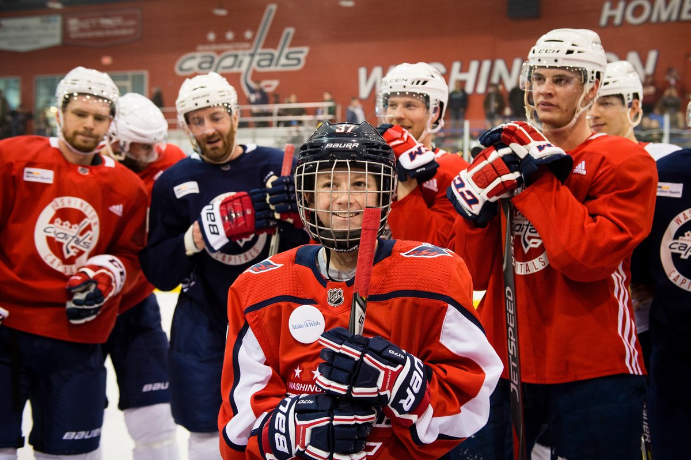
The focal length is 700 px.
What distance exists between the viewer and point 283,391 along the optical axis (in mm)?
1398

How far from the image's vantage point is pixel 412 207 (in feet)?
7.19

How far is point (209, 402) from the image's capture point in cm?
246

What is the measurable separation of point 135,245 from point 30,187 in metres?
0.45

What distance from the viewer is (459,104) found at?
11.8 m

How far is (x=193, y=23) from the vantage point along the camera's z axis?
15.1 meters

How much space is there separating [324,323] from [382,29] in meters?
13.2

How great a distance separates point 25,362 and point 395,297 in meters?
1.65

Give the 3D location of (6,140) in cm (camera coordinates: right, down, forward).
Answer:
(-123, -33, 256)

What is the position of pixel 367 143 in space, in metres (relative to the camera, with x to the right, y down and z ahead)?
(0.04, -0.17, 1.41)

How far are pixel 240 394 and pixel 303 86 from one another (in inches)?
522

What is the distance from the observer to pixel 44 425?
2480mm

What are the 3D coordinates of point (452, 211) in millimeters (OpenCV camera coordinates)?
(345, -59, 2262)

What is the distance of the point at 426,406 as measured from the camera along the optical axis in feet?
4.13

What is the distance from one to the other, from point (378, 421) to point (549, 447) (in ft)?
3.85

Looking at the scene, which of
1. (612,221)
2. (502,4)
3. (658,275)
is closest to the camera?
(612,221)

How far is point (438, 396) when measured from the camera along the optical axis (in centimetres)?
130

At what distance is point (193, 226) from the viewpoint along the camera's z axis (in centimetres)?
238

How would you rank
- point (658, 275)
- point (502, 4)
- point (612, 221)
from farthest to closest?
point (502, 4) → point (658, 275) → point (612, 221)

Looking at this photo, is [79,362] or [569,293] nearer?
[569,293]

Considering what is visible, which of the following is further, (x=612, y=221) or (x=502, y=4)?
(x=502, y=4)

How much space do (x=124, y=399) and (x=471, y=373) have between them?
2040mm

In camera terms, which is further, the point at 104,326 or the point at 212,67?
the point at 212,67
